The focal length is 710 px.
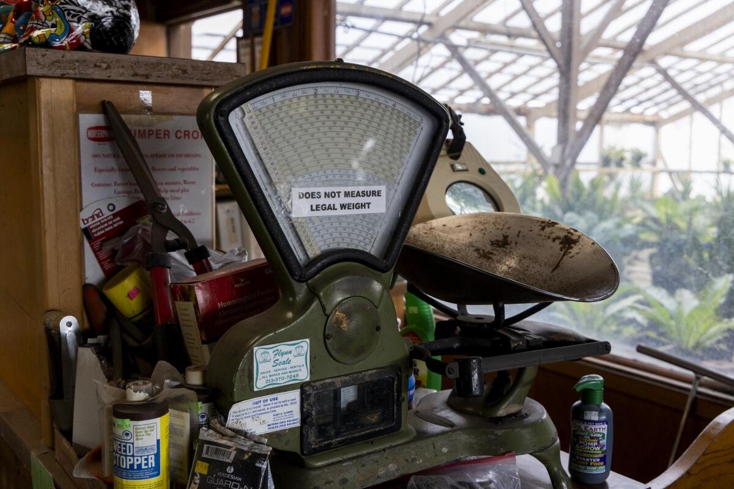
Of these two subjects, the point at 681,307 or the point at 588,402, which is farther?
the point at 681,307

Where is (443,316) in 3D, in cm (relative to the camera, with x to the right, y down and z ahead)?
(26, 24, 238)

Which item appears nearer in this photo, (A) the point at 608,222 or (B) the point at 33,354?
(B) the point at 33,354

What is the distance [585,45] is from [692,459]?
53.1 inches

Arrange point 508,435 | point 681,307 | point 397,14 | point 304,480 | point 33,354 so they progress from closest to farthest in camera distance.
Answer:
point 304,480 < point 508,435 < point 33,354 < point 681,307 < point 397,14

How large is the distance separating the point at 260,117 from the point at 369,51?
188cm

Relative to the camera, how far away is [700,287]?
1.85 metres

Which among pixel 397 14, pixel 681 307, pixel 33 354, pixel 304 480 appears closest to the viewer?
pixel 304 480

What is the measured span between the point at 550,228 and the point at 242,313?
0.52m

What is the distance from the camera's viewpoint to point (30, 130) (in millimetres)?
1133

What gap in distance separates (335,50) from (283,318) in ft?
5.97

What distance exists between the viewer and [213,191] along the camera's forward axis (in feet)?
4.46

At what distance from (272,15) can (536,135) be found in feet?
3.01

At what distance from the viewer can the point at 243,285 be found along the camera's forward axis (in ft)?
3.45

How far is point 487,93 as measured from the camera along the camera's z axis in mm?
2420

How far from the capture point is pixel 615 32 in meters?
2.02

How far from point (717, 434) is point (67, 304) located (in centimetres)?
108

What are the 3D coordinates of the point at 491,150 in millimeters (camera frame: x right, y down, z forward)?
(429, -324, 2439)

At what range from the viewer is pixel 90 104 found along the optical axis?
3.84ft

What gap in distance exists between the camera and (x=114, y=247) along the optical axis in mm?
1195

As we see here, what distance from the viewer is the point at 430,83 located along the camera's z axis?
2533 millimetres

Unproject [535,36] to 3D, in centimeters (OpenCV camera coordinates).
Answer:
(53, -66, 223)
